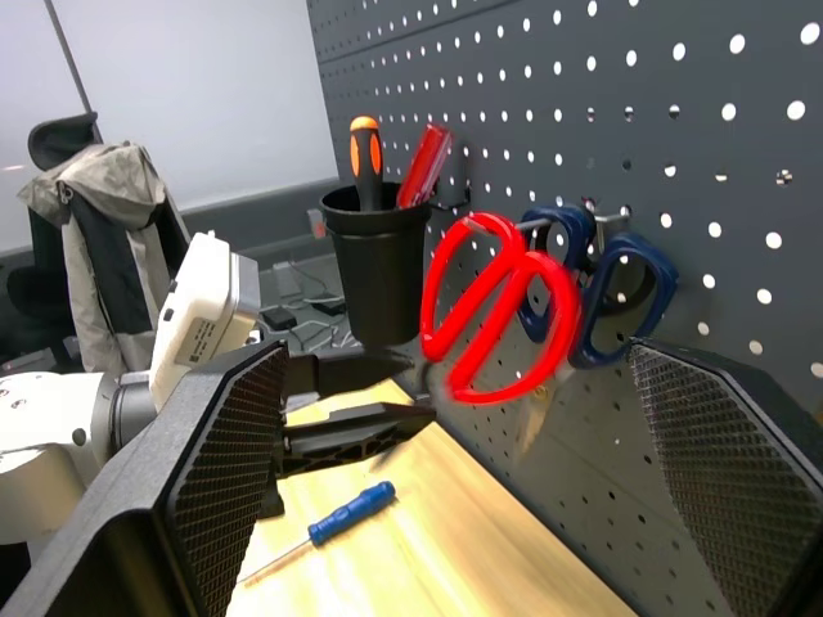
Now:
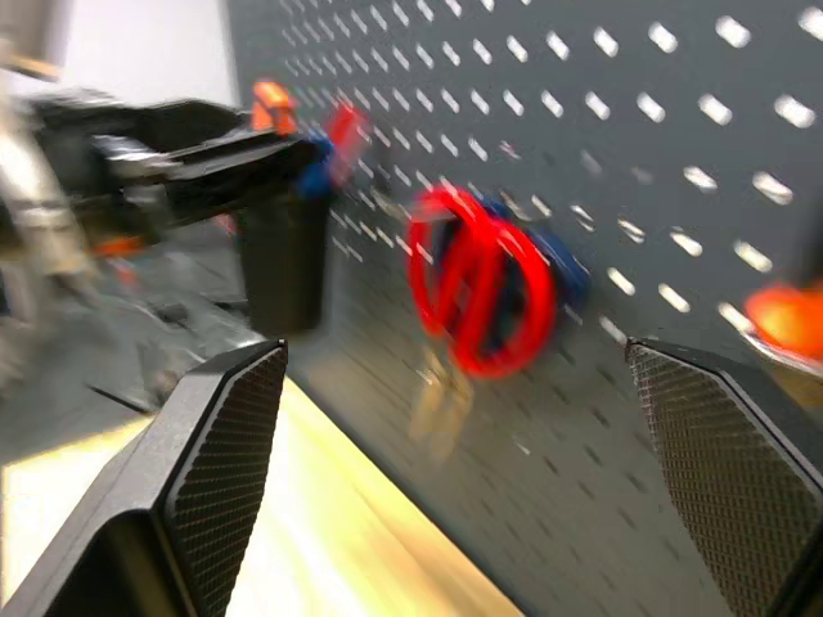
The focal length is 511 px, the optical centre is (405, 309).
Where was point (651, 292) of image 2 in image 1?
[738, 289]
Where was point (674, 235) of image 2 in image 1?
[758, 232]
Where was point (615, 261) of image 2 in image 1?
[699, 260]
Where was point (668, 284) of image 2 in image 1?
[755, 281]
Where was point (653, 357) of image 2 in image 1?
on the gripper
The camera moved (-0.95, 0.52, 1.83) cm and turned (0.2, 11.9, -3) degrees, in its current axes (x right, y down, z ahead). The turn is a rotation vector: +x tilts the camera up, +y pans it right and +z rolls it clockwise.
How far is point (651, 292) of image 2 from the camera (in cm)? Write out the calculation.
In image 1: (738, 289)
Lens distortion: small
Corrected for the turn = (738, 289) rotated by (-0.2, -11.9, 3) degrees = (604, 306)
Disparity in x = 604 - 651 = -47 px
Pixels from centre = 604 - 405 = 199 px
Depth = (focal length * move right - pixels from centre * move ahead) / disparity = (511 * (-0.95) - 199 * 1.83) / (-47) = (-485.45 - 364.17) / (-47) = -849.62 / (-47) = 18.1 cm
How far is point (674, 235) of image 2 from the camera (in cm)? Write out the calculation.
In image 1: (758, 232)
Lens distortion: small
Corrected for the turn = (758, 232) rotated by (-0.2, -11.9, 3) degrees = (622, 256)
Disparity in x = 622 - 674 = -52 px
Pixels from centre = 622 - 405 = 217 px
Depth = (focal length * move right - pixels from centre * move ahead) / disparity = (511 * (-0.95) - 217 * 1.83) / (-52) = (-485.45 - 397.11) / (-52) = -882.56 / (-52) = 17.0 cm
